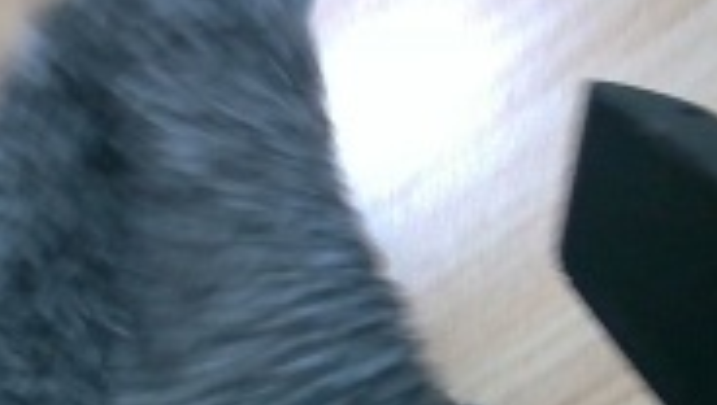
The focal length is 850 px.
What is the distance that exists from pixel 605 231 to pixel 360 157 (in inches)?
2.33

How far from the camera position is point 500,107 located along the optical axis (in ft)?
0.551

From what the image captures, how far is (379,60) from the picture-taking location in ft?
0.542

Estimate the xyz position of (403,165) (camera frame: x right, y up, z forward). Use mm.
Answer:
(7, 7, 157)

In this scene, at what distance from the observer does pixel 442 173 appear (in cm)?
15.9

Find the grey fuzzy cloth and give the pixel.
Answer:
(200, 317)

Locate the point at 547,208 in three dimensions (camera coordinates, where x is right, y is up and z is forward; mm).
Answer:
(33, -1, 161)

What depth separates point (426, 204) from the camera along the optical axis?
155 millimetres

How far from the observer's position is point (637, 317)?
0.099 metres

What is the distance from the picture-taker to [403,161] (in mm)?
157

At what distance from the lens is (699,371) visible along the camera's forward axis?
89 mm

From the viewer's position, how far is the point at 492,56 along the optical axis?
0.566ft
